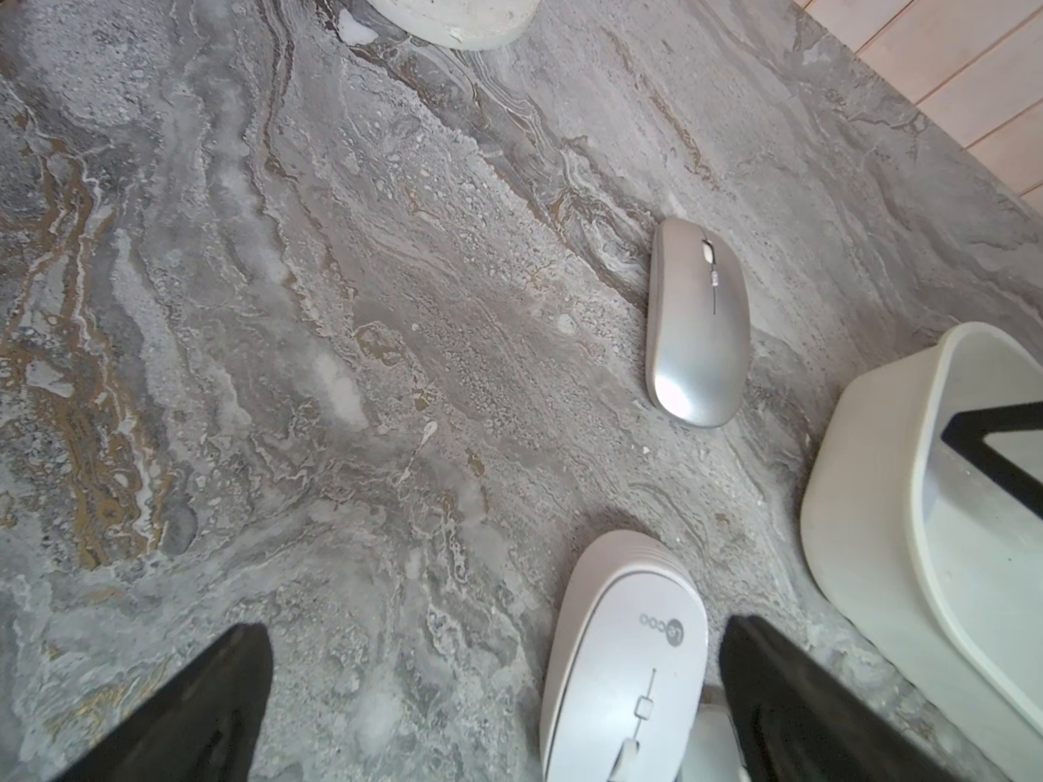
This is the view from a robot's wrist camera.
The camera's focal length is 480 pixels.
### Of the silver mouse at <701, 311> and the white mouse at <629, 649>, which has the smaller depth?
white mouse

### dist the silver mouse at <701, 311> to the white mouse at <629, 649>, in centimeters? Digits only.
14.9

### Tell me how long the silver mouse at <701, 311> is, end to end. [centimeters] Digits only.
10.3

